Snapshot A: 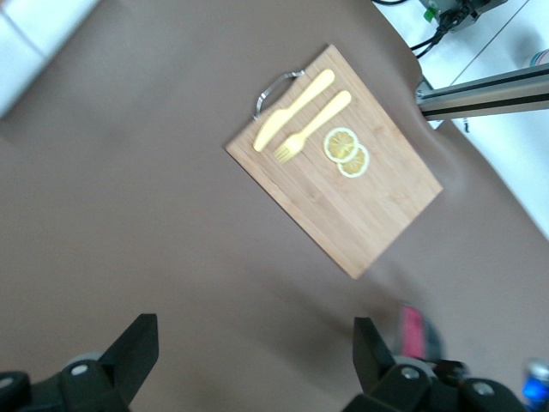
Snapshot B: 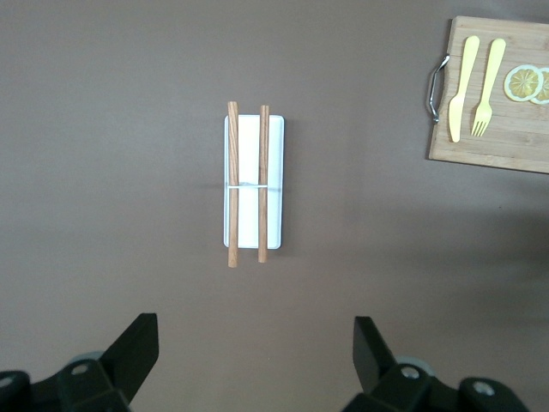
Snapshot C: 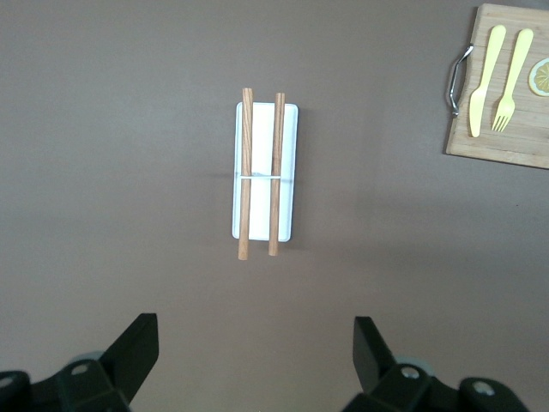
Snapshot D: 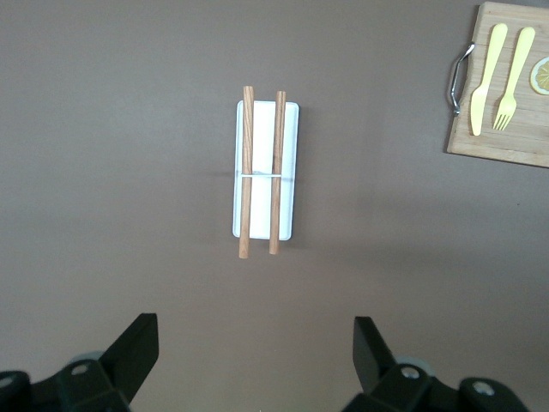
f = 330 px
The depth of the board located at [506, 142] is 55 cm.
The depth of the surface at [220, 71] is 57 cm.
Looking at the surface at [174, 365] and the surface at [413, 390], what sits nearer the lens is the surface at [413, 390].
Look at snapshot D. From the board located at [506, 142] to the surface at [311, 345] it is 49 cm.
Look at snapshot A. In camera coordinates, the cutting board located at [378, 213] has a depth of 60 cm.
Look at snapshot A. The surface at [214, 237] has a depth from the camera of 55 cm.
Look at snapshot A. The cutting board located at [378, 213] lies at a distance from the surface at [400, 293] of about 18 cm.
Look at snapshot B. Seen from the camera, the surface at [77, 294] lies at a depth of 65 cm.
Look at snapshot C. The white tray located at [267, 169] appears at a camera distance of 55 cm.
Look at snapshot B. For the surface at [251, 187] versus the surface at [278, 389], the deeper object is the surface at [278, 389].
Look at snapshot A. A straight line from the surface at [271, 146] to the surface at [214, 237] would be 18 cm long.
